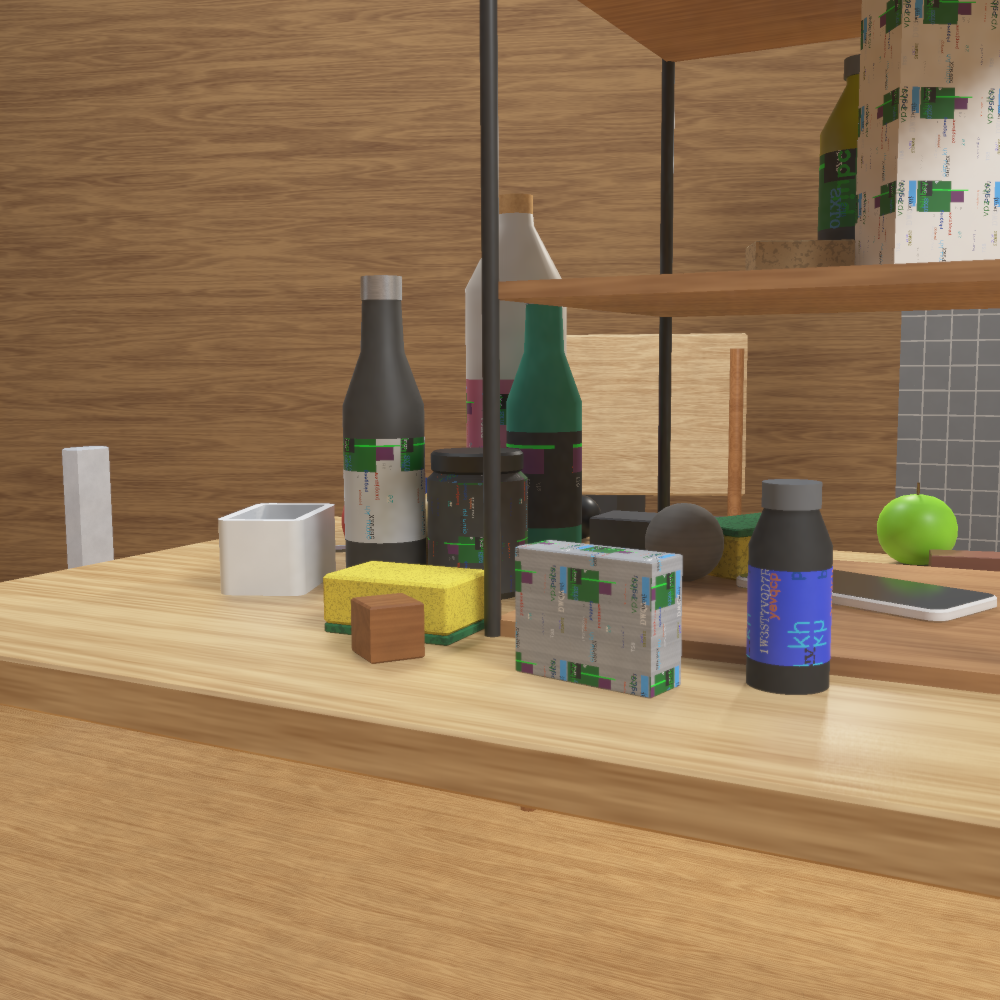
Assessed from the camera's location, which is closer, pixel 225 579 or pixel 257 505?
pixel 225 579

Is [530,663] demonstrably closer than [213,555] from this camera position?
Yes

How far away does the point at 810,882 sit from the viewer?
68.85 inches

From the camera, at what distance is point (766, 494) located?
1.908 ft

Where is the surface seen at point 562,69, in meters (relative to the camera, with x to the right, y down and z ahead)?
(0.185, -1.276, 3.388)

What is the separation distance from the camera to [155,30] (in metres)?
3.53

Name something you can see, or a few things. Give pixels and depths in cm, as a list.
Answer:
- sponge (426, 584): 68.5 cm
- ball (687, 538): 79.8 cm

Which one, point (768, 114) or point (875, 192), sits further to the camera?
point (768, 114)

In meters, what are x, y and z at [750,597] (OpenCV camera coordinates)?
(0.129, 0.050, 0.589)

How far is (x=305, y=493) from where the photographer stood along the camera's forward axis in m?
3.64

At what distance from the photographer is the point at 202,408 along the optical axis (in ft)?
11.99

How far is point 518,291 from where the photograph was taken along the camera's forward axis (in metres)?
0.68

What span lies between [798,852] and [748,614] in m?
0.16

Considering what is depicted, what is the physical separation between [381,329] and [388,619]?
10.23 inches

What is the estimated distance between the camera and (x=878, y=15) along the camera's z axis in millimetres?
724

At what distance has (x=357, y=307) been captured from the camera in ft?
11.65

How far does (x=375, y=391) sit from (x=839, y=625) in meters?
0.35

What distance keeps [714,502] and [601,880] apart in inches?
73.94
